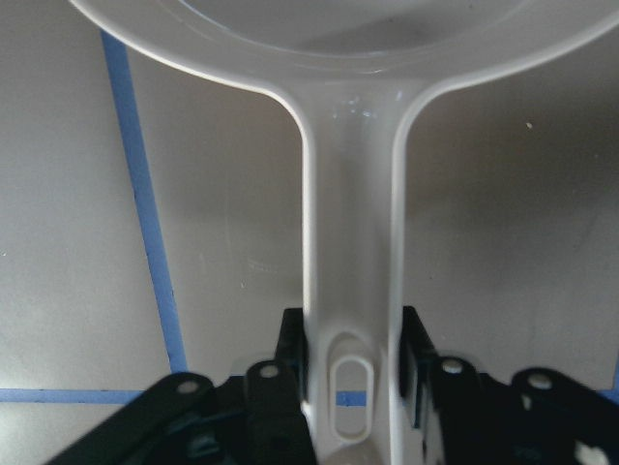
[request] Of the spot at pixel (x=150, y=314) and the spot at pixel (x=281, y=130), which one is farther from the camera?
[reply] The spot at pixel (x=150, y=314).
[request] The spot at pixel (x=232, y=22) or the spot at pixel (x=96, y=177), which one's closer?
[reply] The spot at pixel (x=232, y=22).
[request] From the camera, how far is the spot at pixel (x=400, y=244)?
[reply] Approximately 15 cm.
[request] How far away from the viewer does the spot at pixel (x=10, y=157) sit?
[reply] Approximately 21 cm.
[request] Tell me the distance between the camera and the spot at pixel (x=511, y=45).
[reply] Approximately 18 cm.
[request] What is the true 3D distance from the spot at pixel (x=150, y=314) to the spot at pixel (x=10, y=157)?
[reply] Approximately 10 cm.
